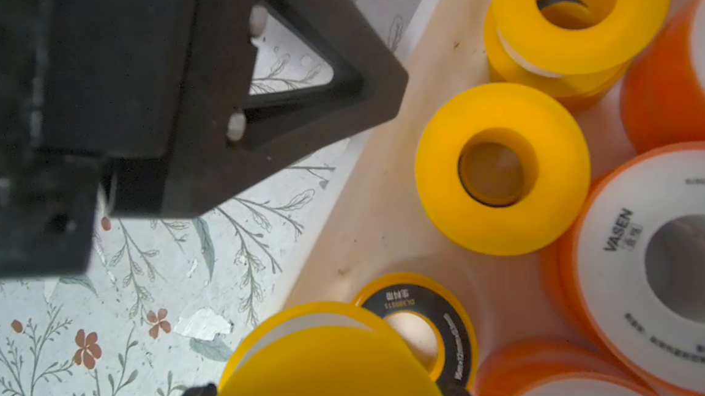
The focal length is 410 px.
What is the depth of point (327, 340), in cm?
8.2
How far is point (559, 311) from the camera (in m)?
0.169
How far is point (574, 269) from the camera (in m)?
0.132
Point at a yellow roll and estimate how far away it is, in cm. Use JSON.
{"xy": [499, 222], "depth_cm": 14.5}
